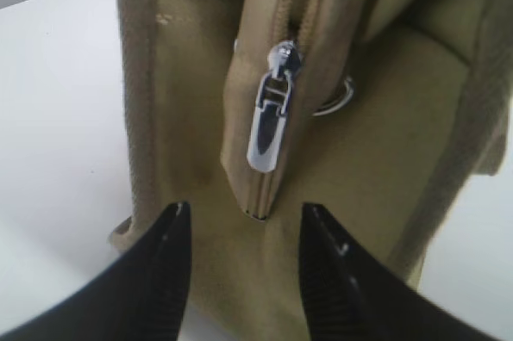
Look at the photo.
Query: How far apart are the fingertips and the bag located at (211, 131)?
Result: 0.052 m.
